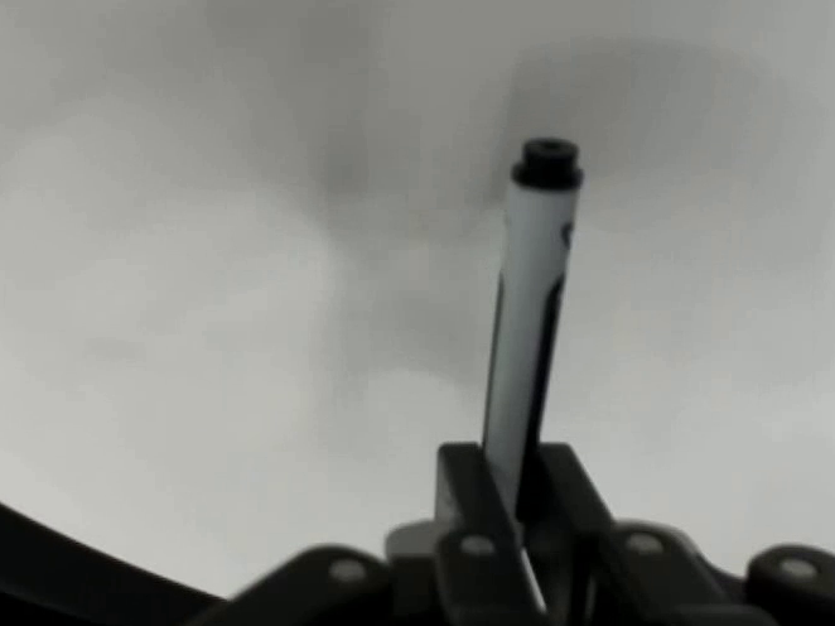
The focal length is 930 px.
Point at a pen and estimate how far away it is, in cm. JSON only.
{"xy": [531, 289], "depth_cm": 14.9}
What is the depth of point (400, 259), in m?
0.262
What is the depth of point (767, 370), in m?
0.268
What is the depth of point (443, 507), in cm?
15.2
